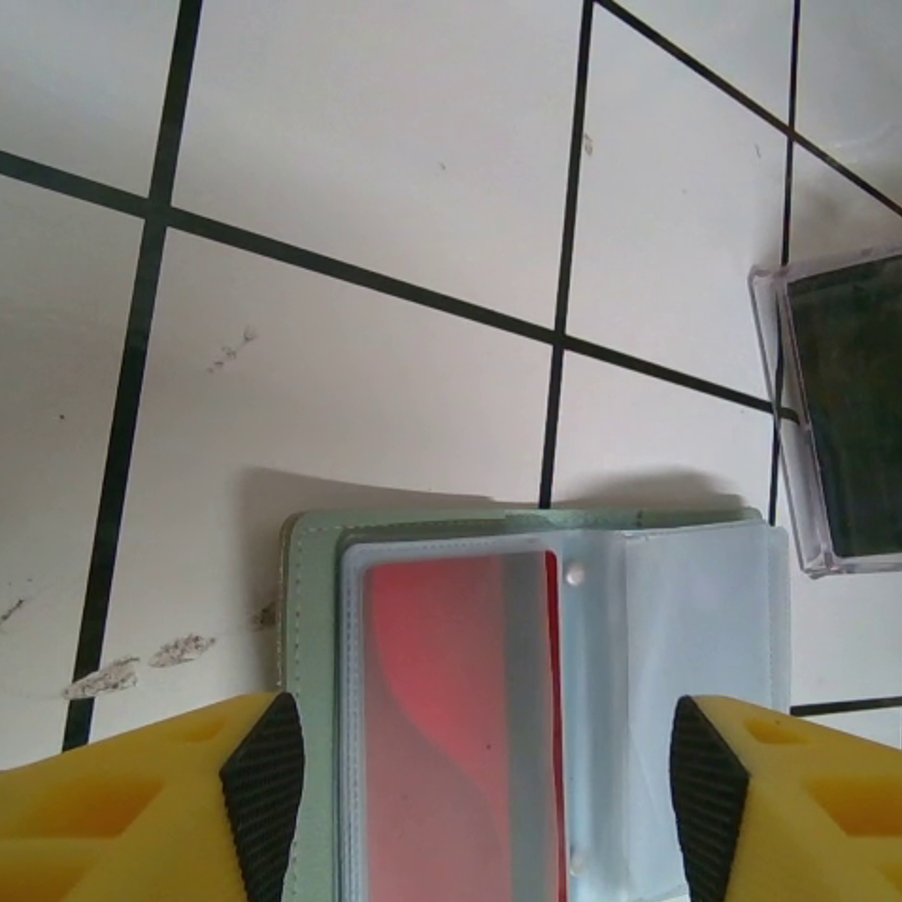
[request] If we only count the gripper's forward direction, how far is the card holder at (519, 668) from the fingertips? (in cm)
[reply] 7 cm
